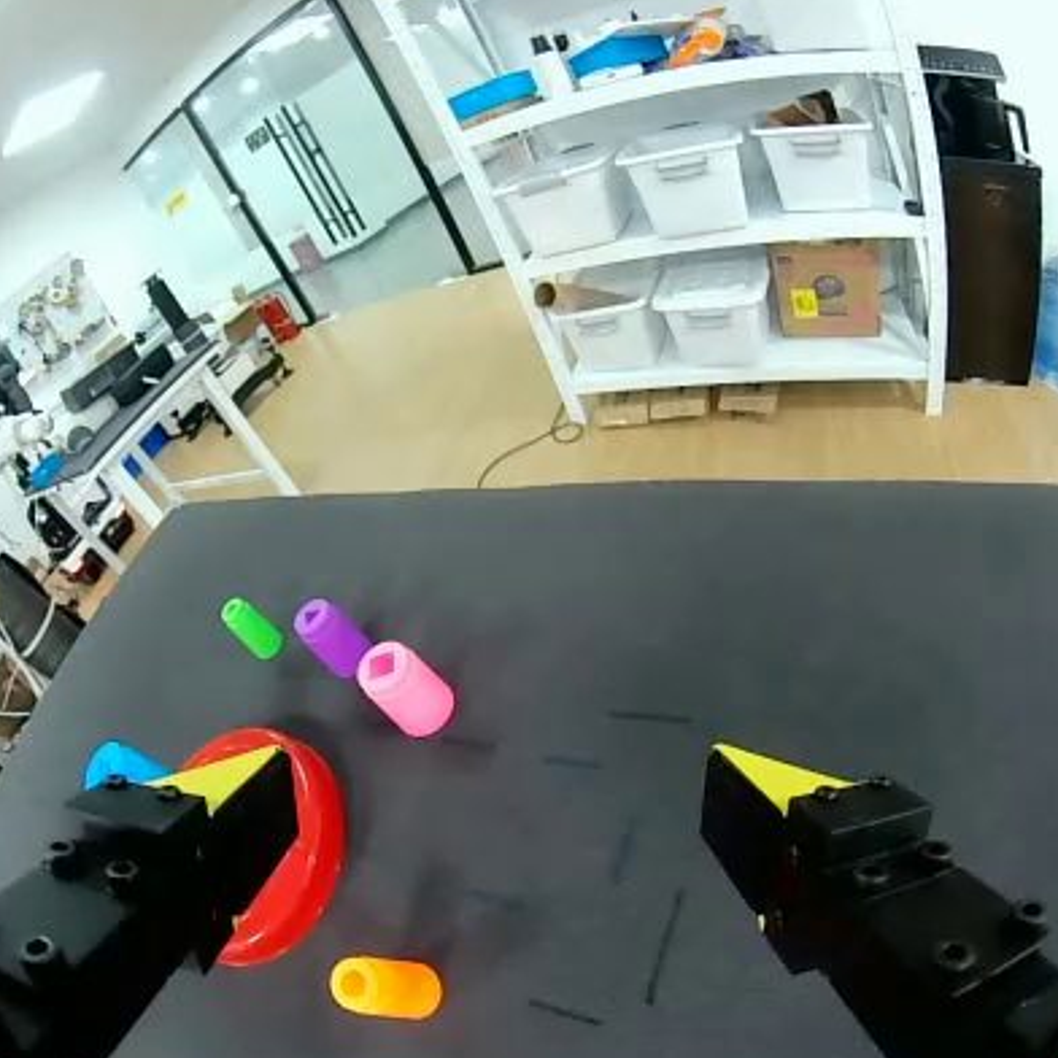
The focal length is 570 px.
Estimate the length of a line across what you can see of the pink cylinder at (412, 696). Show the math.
Actual size ~ 6.1 cm
Endpoints: (368, 651), (440, 724)
Size in the image = sqrt((440 - 368)**2 + (724 - 651)**2) = 103 px
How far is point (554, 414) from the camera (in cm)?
187.7
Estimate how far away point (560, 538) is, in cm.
40.7
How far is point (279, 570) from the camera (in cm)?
53.0
